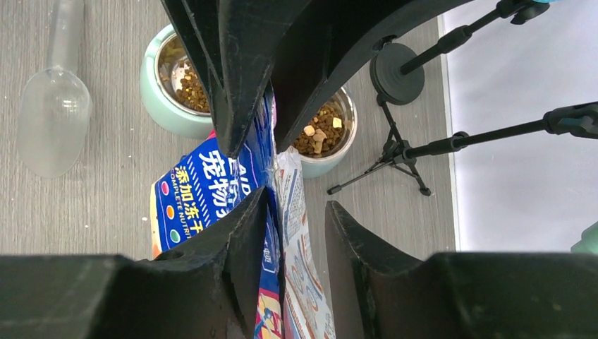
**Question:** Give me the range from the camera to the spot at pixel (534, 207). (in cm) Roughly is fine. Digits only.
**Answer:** 46

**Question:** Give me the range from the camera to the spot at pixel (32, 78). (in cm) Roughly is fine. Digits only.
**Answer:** 33

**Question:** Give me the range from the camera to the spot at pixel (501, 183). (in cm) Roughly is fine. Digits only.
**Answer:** 51

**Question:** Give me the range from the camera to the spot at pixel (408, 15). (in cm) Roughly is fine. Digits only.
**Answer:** 9

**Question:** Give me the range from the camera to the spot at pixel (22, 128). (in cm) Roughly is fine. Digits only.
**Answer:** 34

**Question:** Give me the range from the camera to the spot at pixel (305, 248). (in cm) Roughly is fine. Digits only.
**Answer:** 35

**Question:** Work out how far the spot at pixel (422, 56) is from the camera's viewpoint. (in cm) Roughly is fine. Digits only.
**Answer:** 48

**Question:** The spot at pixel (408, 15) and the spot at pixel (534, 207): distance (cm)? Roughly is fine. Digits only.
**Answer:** 50

